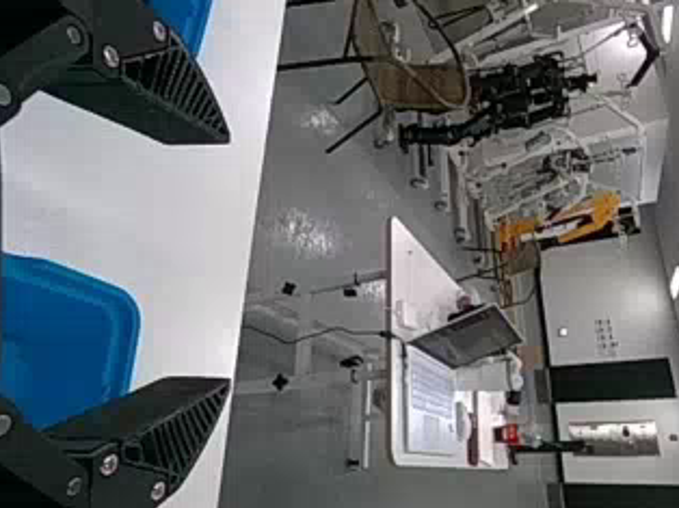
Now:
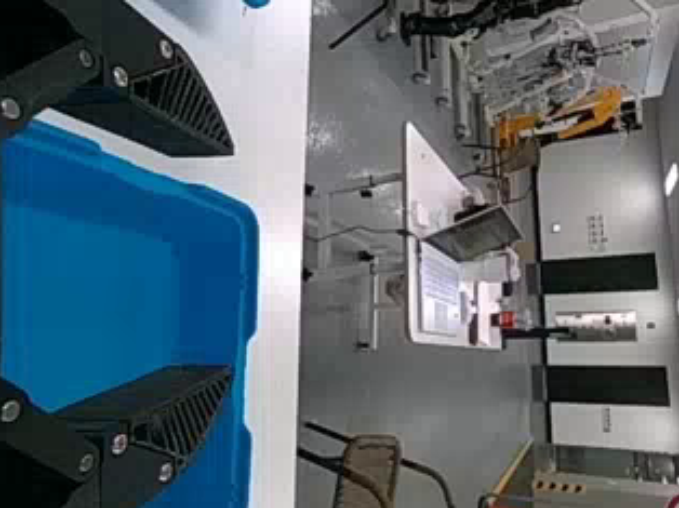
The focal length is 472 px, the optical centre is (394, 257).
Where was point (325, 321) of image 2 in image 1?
[307, 435]
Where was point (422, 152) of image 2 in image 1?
[409, 248]
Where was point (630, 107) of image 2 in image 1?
[627, 211]
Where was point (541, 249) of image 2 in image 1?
[549, 354]
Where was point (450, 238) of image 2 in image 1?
[444, 342]
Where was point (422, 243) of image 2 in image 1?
[408, 346]
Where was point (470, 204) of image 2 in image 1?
[465, 305]
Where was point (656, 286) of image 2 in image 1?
[674, 394]
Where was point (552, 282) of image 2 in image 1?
[563, 389]
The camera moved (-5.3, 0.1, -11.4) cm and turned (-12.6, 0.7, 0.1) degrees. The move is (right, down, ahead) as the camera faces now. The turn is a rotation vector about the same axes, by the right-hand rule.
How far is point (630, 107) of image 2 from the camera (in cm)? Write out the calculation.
Same point in image 1: (627, 211)
Lens distortion: small
Without the rotation = (627, 211) rotated by (12.6, -0.7, -0.1) degrees = (631, 102)
Parallax in y = 102 - 107 = -5 px, too small to triangulate
Depth ≈ 601.5 cm
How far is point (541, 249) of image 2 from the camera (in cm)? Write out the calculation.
Same point in image 1: (549, 354)
Lens distortion: small
Without the rotation = (549, 354) rotated by (12.6, -0.7, -0.1) degrees = (540, 248)
Parallax in x = 540 - 541 = -1 px, too small to triangulate
Depth ≈ 784.8 cm
